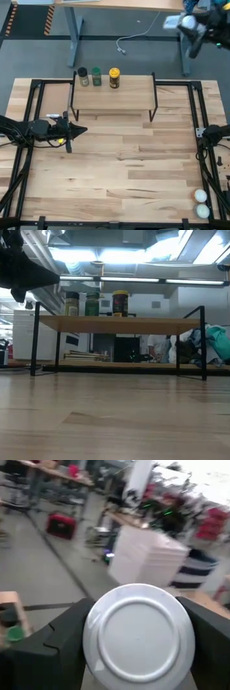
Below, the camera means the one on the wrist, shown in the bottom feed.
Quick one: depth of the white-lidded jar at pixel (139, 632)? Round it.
8 cm

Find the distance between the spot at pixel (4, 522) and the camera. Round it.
378 cm

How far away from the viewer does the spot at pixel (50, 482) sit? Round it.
433 cm

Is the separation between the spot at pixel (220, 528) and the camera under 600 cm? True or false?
true

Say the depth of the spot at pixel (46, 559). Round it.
309 cm

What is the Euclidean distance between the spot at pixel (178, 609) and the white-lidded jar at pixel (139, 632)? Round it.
2 cm

